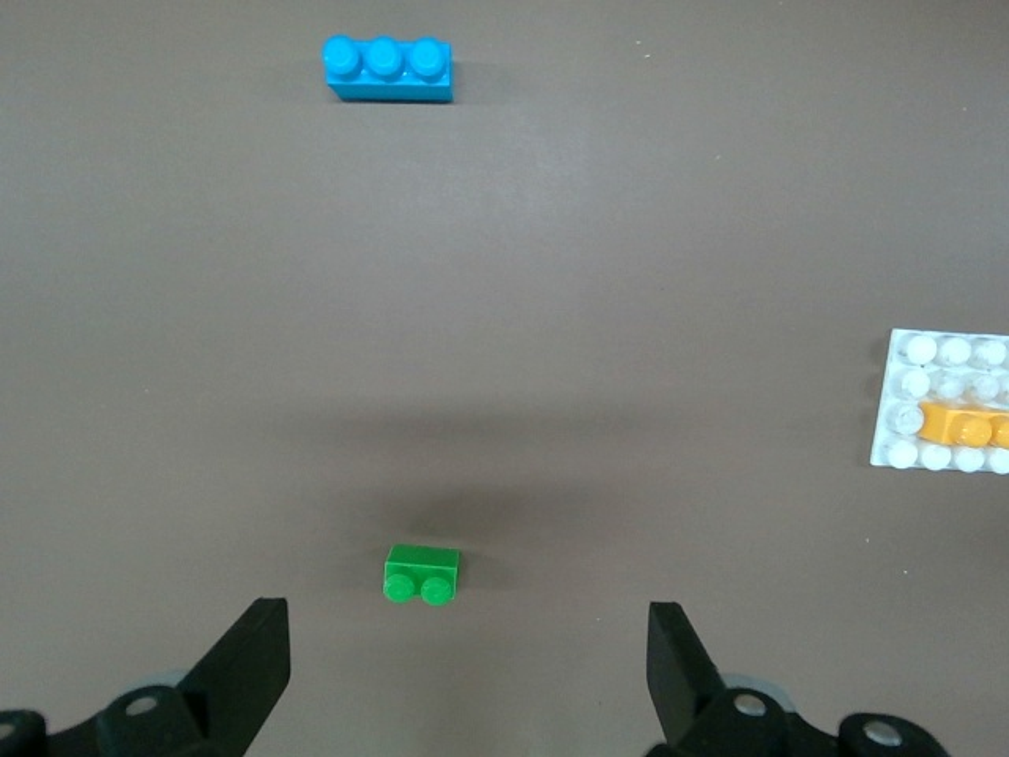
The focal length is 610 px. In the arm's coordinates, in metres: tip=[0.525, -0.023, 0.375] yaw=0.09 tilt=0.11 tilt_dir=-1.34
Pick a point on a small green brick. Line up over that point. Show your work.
Small green brick: at (418, 571)
Spot straight below the gripper: (490, 370)
Error right in the picture ≈ -0.066 m
Error up in the picture ≈ -0.167 m
Picture right, in the arm's axes = (cos(yaw), sin(yaw)) = (cos(0.09), sin(0.09)) = (0.996, 0.090)
Picture up, in the arm's axes = (-sin(yaw), cos(yaw)) = (-0.090, 0.996)
Move = error right × picture right + error up × picture up = -0.066 × (0.996, 0.090) + (-0.167) × (-0.090, 0.996) = (-0.051, -0.172) m
Target = tip + move = (0.525, -0.023) + (-0.051, -0.172) = (0.474, -0.195) m
Distance to move = √((-0.051)² + (-0.172)²) = 0.179 m
Already lined up (within 0.02 m)? 0.179 ≥ 0.02, so no
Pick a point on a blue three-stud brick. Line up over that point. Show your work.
Blue three-stud brick: at (380, 70)
Spot straight below the gripper: (490, 370)
Error right in the picture ≈ -0.075 m
Error up in the picture ≈ 0.234 m
Picture right, in the arm's axes = (cos(yaw), sin(yaw)) = (cos(0.09), sin(0.09)) = (0.996, 0.090)
Picture up, in the arm's axes = (-sin(yaw), cos(yaw)) = (-0.090, 0.996)
Move = error right × picture right + error up × picture up = -0.075 × (0.996, 0.090) + 0.234 × (-0.090, 0.996) = (-0.096, 0.226) m
Target = tip + move = (0.525, -0.023) + (-0.096, 0.226) = (0.429, 0.203) m
Distance to move = √((-0.096)² + 0.226²) = 0.246 m
Already lined up (within 0.02 m)? 0.246 ≥ 0.02, so no
